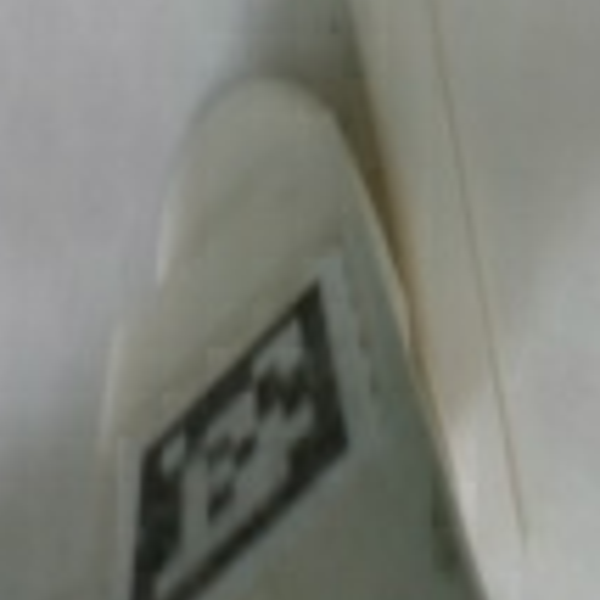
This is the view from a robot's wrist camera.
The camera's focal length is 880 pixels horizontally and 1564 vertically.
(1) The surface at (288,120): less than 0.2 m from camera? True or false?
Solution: true
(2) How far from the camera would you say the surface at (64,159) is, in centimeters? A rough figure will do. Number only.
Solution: 13
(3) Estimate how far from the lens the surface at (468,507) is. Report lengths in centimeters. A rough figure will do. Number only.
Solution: 12
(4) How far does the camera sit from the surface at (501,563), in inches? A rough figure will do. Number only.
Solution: 5
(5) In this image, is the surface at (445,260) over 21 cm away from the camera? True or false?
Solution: false
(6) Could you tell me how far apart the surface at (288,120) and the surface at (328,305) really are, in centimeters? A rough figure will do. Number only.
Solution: 3
